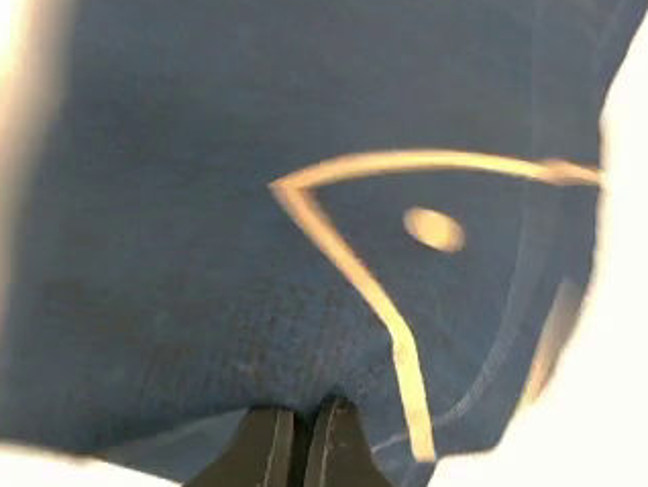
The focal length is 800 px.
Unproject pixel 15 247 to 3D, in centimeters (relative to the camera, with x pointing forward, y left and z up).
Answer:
(25.5, 9.7, -0.2)

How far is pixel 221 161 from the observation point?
0.933 ft

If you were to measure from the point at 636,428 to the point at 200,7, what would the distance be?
1.314 ft

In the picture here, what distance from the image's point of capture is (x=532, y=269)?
419 millimetres

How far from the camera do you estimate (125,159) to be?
0.262 meters

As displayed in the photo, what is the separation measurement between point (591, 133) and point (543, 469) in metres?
0.195

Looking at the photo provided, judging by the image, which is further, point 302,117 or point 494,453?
point 494,453

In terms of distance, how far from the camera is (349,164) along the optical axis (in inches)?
12.76

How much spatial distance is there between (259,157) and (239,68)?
32 mm

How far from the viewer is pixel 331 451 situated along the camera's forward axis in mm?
109

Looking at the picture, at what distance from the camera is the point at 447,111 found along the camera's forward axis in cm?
35.6

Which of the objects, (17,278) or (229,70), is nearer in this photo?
(17,278)

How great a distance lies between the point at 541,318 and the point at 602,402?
99 millimetres

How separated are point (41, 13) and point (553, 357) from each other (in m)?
0.318

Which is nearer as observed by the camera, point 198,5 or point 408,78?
point 198,5

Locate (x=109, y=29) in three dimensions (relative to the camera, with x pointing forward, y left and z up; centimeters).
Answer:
(25.7, 6.7, 6.6)

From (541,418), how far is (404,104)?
0.707ft

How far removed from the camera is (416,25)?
1.103 ft

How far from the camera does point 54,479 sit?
28.9 cm

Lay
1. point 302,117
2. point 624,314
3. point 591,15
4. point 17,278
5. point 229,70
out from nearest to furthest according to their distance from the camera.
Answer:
point 17,278 < point 229,70 < point 302,117 < point 591,15 < point 624,314

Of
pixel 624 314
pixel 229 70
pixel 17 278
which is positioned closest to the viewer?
pixel 17 278

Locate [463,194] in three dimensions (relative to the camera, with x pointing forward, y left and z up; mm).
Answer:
(368, -64, 22)

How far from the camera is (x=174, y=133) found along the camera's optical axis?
0.270 meters
